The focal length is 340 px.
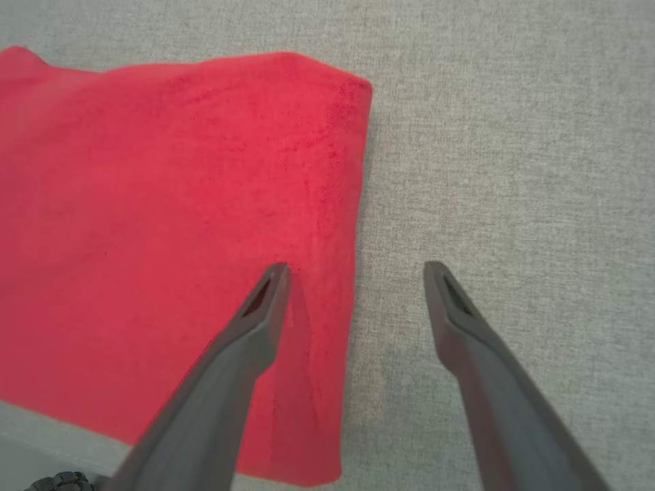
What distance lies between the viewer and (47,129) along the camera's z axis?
144mm

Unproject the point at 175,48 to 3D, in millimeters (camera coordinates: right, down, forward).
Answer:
(-80, -104, 178)

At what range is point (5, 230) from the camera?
14.9 centimetres

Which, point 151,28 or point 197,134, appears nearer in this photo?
point 197,134

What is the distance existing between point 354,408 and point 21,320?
0.149 meters

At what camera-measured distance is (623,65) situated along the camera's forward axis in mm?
135

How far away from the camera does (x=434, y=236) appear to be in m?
0.137

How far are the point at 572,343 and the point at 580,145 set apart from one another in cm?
8.0

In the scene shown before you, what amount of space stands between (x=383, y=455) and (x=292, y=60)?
6.32 inches

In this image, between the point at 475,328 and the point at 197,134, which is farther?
the point at 197,134

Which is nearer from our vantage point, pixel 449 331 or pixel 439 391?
pixel 449 331

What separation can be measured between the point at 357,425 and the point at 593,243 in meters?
0.119

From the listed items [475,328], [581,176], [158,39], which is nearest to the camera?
[475,328]

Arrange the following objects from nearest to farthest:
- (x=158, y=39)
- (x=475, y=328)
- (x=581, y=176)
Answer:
(x=475, y=328), (x=581, y=176), (x=158, y=39)

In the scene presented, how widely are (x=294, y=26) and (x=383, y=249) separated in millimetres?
121

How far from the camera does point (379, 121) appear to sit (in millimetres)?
149

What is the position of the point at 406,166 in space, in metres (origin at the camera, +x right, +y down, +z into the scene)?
(0.034, -0.034, 0.143)

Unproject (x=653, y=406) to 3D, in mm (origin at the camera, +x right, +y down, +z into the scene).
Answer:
(123, 61, 116)

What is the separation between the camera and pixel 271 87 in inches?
5.12

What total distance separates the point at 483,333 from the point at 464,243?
65 mm

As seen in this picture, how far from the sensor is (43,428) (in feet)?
0.572

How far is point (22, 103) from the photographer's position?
14.9 centimetres

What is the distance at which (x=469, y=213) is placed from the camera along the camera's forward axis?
136mm
